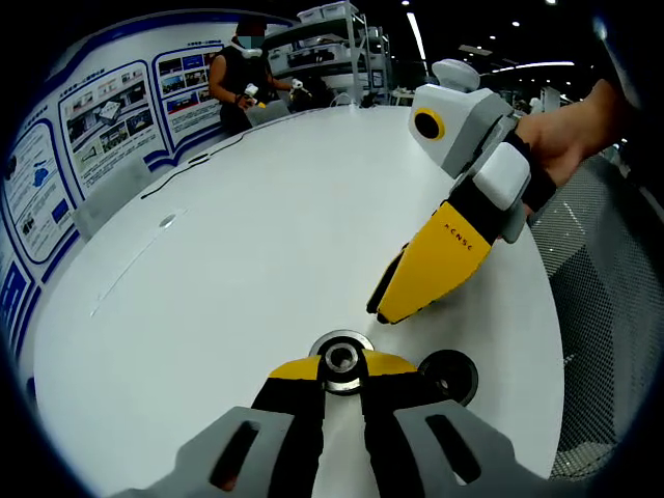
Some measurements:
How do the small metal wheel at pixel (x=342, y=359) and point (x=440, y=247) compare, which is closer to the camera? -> Comparing the small metal wheel at pixel (x=342, y=359) with point (x=440, y=247), the nearer to the camera is point (x=440, y=247).
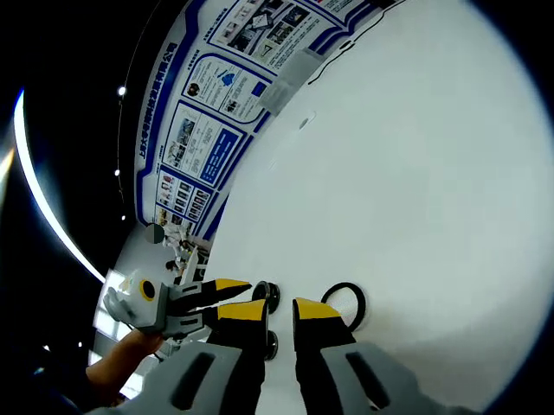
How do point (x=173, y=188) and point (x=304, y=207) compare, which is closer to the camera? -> Comparing point (x=173, y=188) with point (x=304, y=207), the nearer to the camera is point (x=304, y=207).
